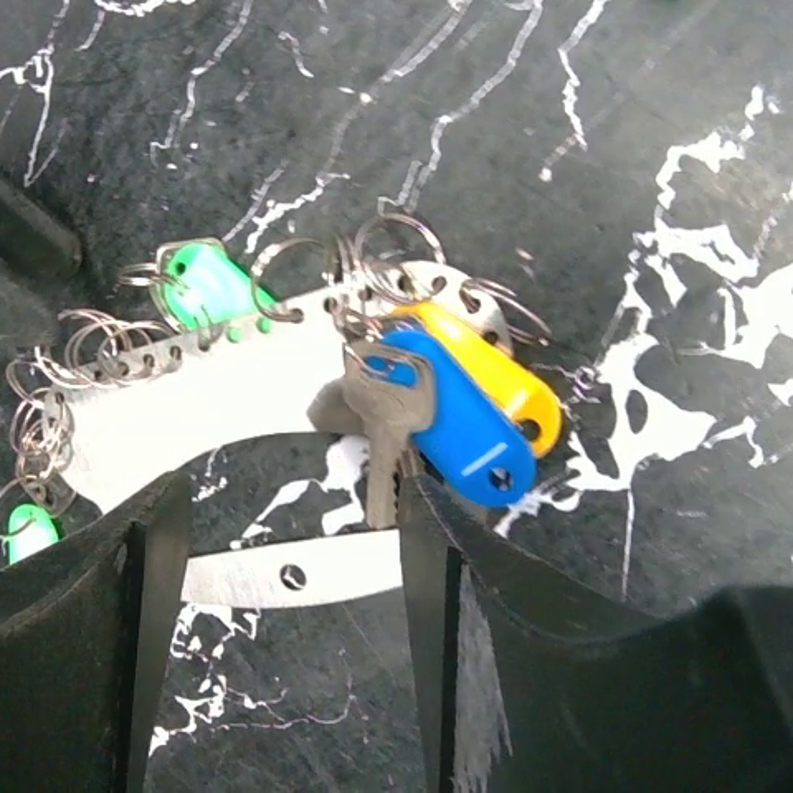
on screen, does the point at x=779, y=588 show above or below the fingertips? below
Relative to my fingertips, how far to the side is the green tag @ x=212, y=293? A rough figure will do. left by 23 millimetres
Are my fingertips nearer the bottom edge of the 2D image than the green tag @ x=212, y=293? yes
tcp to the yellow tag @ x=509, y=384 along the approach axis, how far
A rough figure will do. 23 millimetres
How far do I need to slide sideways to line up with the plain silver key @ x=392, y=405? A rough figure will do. right by 23 millimetres
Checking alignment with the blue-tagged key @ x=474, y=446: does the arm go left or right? right
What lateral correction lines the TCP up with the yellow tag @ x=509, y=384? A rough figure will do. right by 49 millimetres
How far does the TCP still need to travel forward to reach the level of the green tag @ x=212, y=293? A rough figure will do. 69 millimetres
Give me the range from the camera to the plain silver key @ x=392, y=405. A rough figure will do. 169 millimetres
